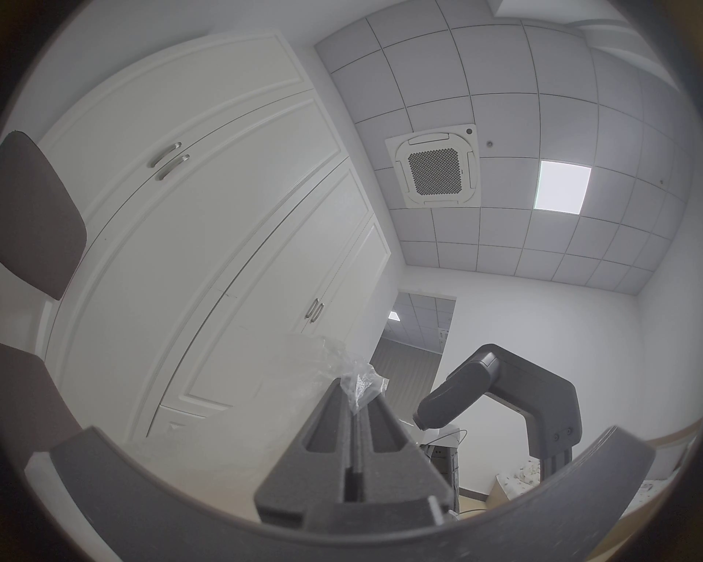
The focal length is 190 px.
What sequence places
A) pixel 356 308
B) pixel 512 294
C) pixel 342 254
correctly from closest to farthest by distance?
1. pixel 342 254
2. pixel 356 308
3. pixel 512 294

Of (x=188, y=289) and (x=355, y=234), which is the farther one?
(x=355, y=234)

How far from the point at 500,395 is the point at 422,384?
665.5 centimetres

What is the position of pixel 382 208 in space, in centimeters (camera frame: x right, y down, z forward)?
(40.8, -97.4, 239.4)

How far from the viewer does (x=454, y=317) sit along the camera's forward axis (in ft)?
7.86

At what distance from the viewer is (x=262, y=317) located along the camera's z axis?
67.1 centimetres

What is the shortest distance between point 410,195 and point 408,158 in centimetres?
48.5

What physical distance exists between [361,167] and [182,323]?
2126 millimetres

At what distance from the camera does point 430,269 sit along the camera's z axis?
9.958 feet

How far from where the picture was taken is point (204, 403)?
492 mm

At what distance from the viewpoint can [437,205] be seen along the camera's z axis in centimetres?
204.2

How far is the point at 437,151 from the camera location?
4.898 feet

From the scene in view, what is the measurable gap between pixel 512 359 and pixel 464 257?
2.80 metres

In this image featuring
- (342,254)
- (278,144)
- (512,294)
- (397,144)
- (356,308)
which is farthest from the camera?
(512,294)

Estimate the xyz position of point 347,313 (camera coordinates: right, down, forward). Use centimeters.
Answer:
(-2.5, 18.3, 110.8)

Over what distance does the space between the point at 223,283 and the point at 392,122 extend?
6.568 feet

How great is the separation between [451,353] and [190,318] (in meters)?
2.57

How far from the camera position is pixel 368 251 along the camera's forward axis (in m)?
1.20

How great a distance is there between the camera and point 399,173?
1.93 metres

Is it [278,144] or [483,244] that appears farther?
[483,244]

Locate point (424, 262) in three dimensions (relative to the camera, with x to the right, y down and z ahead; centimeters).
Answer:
(121.9, -33.4, 303.0)

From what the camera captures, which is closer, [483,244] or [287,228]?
[287,228]

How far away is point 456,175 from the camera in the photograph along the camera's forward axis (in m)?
1.60
